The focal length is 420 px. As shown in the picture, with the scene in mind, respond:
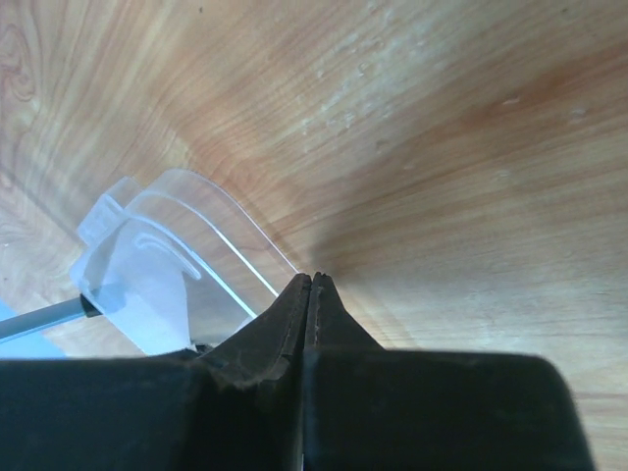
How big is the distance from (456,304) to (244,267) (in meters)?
0.089

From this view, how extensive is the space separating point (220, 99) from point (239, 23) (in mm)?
26

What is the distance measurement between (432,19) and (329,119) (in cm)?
3.5

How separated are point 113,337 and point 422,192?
408 millimetres

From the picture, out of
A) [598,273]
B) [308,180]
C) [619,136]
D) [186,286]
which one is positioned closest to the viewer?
[619,136]

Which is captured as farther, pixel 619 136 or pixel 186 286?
pixel 186 286

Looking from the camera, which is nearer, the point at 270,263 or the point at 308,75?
the point at 308,75

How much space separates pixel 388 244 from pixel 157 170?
97mm

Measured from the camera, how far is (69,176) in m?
0.215

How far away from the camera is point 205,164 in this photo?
0.477ft

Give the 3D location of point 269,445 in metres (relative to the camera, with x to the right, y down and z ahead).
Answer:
(-0.007, 0.032, 0.064)

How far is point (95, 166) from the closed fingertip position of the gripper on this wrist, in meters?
0.115

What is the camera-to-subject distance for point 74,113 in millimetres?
170

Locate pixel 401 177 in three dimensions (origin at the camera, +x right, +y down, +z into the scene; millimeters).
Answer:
(22, -15, 105)

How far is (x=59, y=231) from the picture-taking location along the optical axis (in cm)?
28.3

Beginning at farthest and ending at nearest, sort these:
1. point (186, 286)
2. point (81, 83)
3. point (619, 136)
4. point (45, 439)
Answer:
point (186, 286) > point (81, 83) > point (619, 136) > point (45, 439)

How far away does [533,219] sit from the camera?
93 mm

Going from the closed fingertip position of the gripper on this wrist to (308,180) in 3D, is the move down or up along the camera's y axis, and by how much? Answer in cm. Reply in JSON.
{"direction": "up", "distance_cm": 3.3}

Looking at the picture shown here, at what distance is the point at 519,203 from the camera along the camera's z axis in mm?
92

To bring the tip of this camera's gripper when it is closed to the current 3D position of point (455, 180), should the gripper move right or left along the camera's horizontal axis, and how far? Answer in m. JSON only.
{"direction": "right", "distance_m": 0.035}

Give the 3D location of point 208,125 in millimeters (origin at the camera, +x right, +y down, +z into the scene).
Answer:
(-33, -34, 131)

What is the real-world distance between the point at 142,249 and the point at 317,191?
138mm

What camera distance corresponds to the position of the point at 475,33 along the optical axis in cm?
7.5

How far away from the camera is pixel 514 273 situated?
0.106 m

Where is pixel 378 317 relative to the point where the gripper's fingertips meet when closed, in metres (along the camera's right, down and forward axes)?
(0.025, 0.012, 0.002)

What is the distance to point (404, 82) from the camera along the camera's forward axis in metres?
0.088

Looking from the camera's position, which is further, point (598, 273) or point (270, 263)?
point (270, 263)
